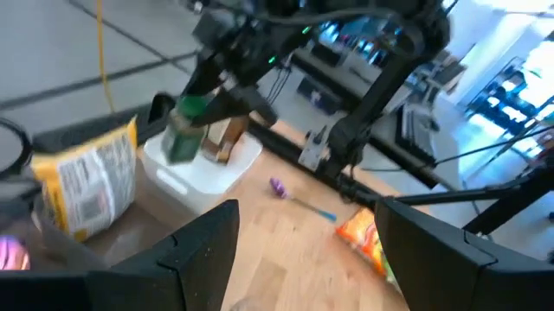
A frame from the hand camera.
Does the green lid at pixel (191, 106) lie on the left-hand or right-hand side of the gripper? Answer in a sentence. To grasp the green lid at pixel (191, 106), the jaws have to slide left.
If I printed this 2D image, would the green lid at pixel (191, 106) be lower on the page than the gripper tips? No.
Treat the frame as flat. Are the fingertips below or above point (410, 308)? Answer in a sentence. The fingertips appear above point (410, 308) in the frame.
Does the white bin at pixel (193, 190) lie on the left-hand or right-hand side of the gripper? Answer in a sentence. To grasp the white bin at pixel (193, 190), the jaws have to slide left.
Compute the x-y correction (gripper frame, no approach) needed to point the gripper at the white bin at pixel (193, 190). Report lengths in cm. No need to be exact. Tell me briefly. Shift 14 centimeters to the left and 13 centimeters down.
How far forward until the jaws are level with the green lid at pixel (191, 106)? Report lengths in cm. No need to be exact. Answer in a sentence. Projected onto the approach axis, the distance from the fingertips to the green lid at pixel (191, 106) comes to 28 centimeters.
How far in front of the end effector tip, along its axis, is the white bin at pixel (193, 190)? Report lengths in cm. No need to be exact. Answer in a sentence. The along-axis distance from the fingertips to the white bin at pixel (193, 190) works out to 27 centimeters.
